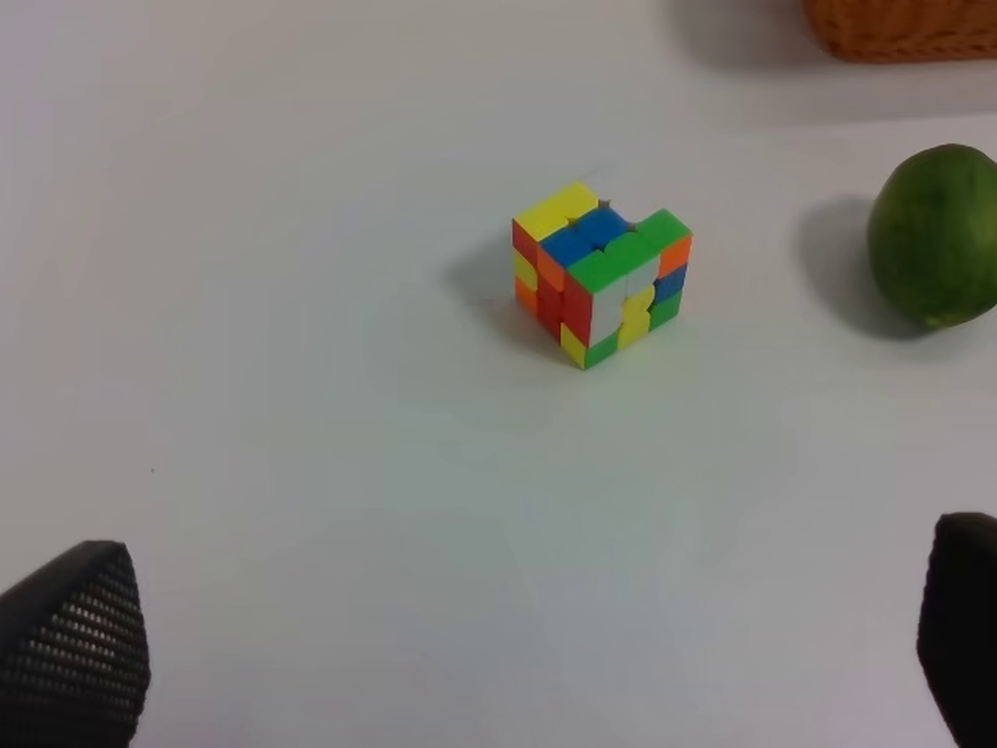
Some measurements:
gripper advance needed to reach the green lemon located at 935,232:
8.2 in
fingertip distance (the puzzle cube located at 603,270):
7.9 in
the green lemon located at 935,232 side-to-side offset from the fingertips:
5.6 in to the right
